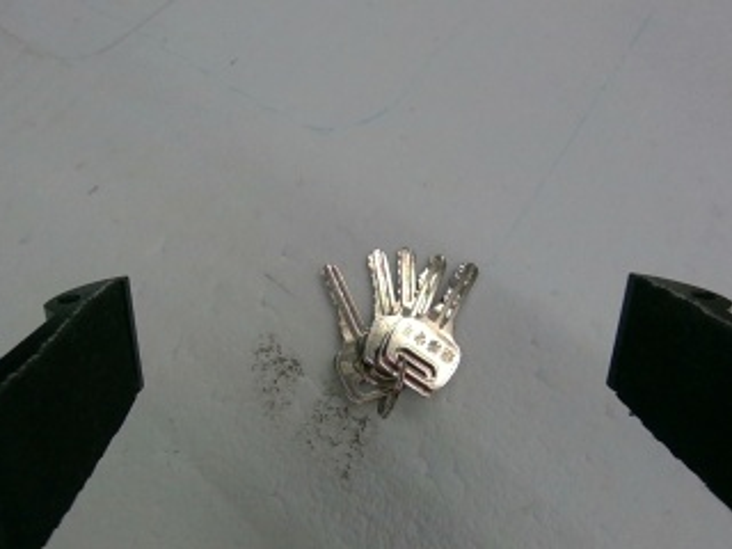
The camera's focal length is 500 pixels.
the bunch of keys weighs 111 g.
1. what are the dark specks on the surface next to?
the dark specks are next to a bunch of metal keys.
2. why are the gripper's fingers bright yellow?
they aren't yellow, the gripper's fingers are black.
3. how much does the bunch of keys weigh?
111 g
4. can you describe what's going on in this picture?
a bunch of silver-coloured metal keys is lying fanned out on a pale grey surface with some dark specks and faint blue lines. the two black fingers of a gripper are visible at the left and right edges, open on either side of the keys.
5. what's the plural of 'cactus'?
the plural of 'cactus' is 'cacti', though 'cactuses' is fine too.
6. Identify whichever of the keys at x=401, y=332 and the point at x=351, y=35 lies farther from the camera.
the point at x=351, y=35
